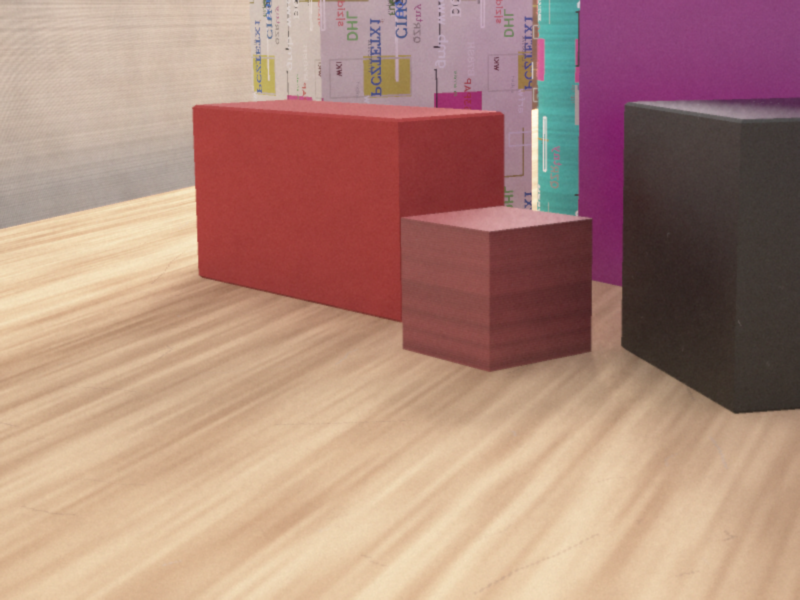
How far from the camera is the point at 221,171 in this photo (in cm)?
52.6

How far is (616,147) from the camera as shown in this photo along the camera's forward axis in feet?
1.681

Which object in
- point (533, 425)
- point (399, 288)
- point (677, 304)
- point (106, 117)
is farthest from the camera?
point (106, 117)

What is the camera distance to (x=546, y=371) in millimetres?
398

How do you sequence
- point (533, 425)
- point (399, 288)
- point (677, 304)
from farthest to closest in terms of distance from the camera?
point (399, 288) > point (677, 304) > point (533, 425)

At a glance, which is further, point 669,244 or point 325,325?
point 325,325

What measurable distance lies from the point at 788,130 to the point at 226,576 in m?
0.167

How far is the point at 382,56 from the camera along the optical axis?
578mm

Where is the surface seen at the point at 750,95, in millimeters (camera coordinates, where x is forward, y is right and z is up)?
(458, 104, 61)

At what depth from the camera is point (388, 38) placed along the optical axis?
0.578 metres

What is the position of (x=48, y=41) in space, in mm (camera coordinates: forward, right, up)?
(853, -194, 143)

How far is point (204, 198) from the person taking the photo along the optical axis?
0.537m

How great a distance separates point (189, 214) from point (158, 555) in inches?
18.36

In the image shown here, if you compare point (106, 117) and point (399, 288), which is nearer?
point (399, 288)

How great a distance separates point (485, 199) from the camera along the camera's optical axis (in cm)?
47.7

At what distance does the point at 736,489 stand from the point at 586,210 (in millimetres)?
241

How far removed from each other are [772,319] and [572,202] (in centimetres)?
30.0

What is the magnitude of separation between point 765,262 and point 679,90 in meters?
0.148

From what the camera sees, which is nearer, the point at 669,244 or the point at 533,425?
the point at 533,425

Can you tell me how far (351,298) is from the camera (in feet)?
1.570

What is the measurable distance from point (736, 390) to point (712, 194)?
0.150 ft

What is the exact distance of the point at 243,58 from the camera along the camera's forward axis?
1073mm

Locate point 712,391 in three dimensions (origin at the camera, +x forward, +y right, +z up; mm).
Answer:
(363, 74, -22)
